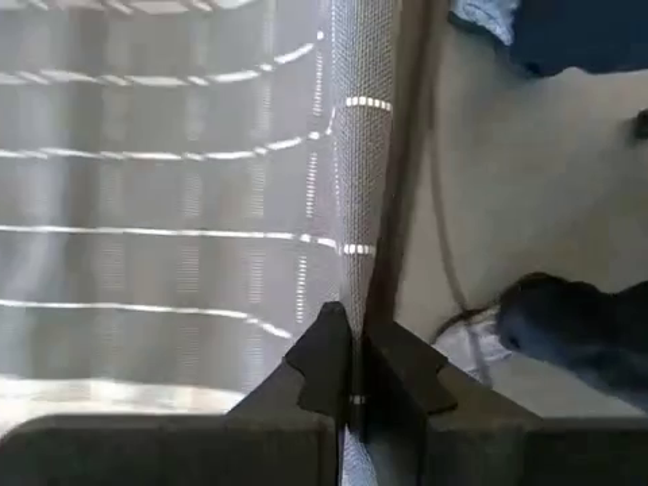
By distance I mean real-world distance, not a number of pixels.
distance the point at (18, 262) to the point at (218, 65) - 0.135 meters.
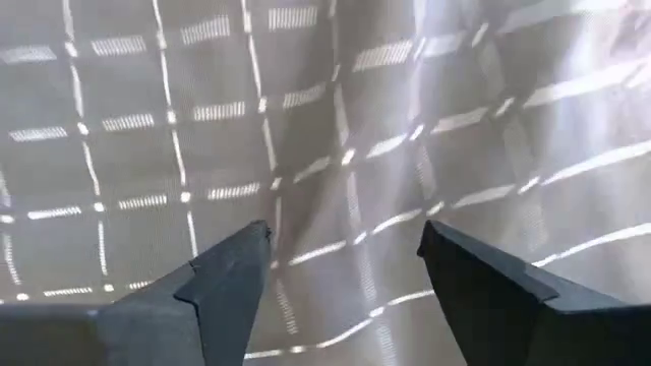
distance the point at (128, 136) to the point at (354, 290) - 0.112 meters.
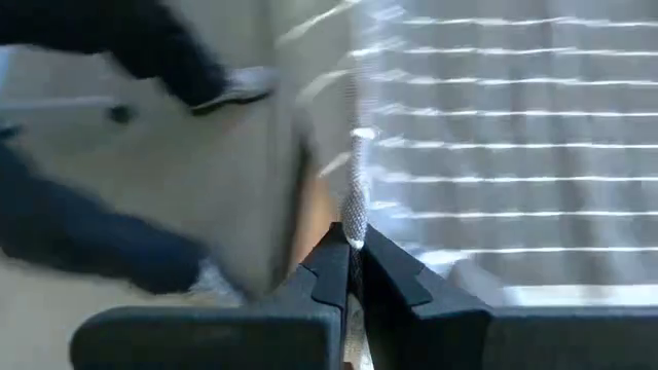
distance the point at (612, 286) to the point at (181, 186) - 0.370 meters.
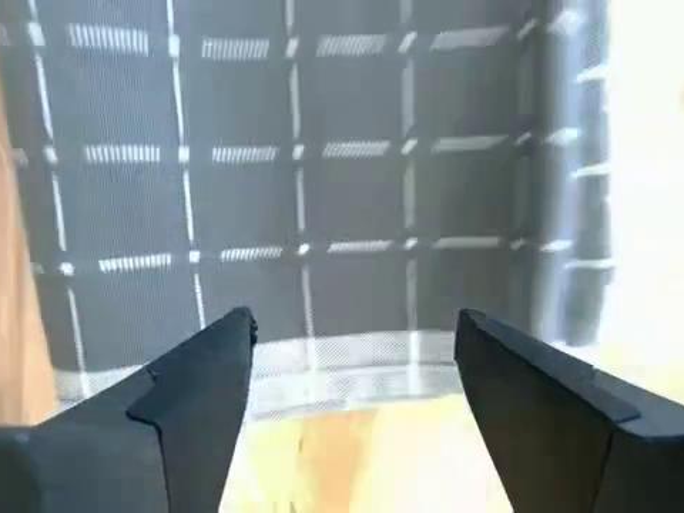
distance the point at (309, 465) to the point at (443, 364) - 0.061 meters.
